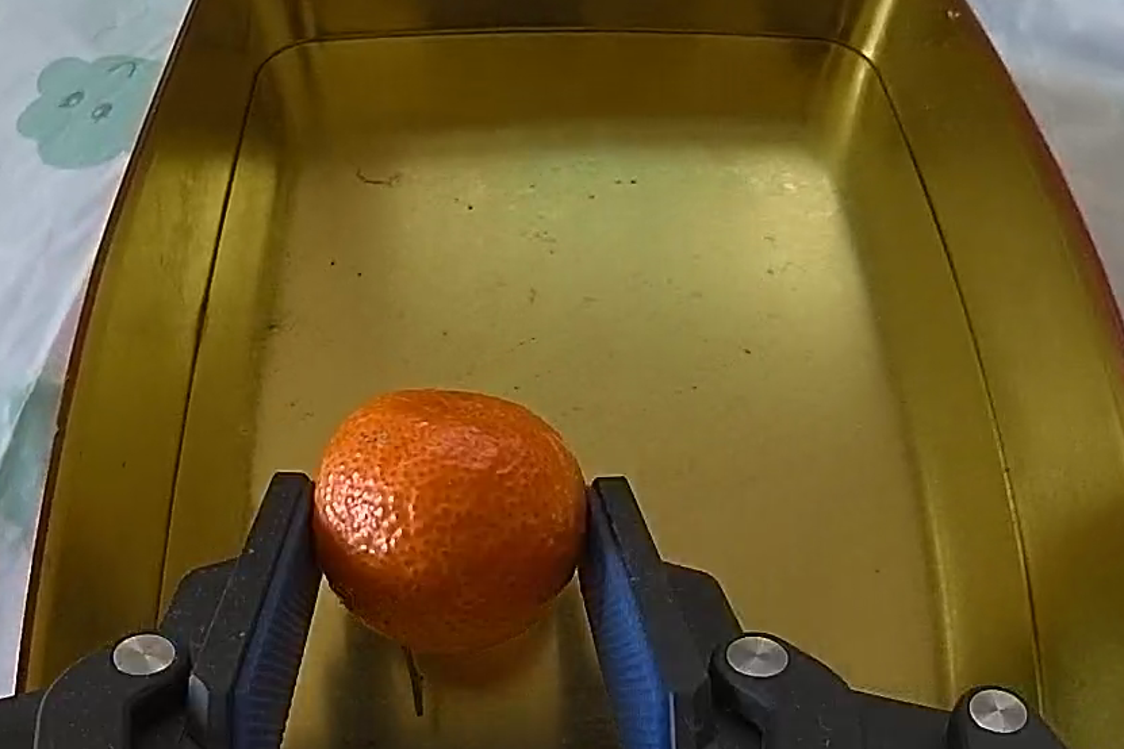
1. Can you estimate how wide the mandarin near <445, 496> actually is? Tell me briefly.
The breadth of the mandarin near <445, 496> is about 3.6cm.
